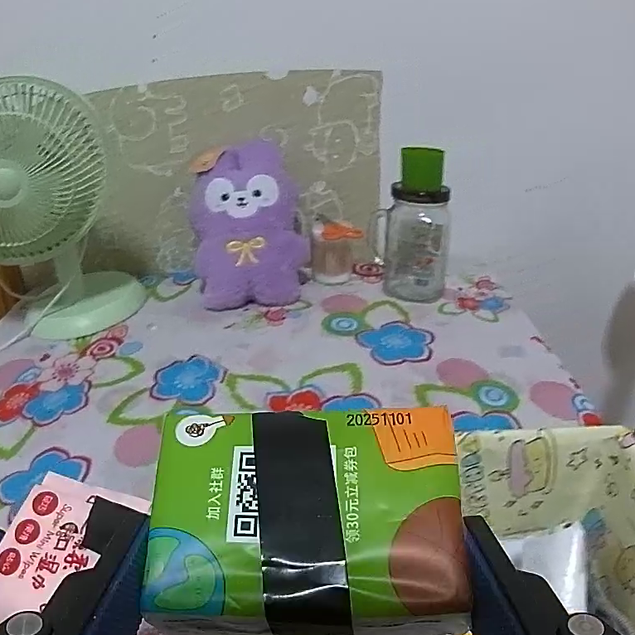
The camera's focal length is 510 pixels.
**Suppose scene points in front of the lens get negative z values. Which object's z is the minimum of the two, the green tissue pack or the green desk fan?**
the green desk fan

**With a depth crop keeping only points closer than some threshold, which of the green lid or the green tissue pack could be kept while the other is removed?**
the green tissue pack

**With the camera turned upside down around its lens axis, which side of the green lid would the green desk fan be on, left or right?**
right

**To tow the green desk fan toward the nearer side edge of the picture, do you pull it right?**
no

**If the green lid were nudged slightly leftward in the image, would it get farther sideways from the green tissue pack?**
no

